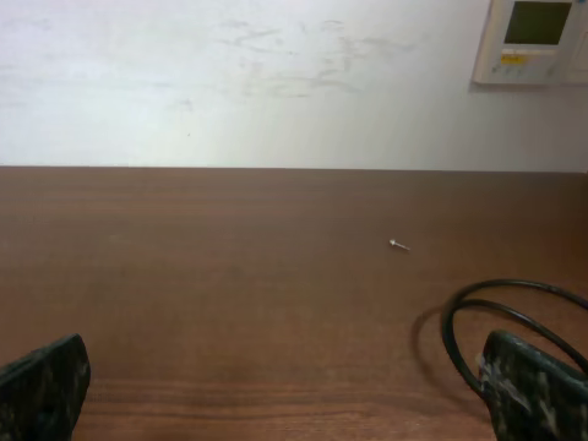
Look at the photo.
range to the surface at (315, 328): 336mm
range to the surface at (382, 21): 537mm
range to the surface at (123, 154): 599mm
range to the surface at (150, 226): 463mm
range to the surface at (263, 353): 311mm
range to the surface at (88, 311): 338mm
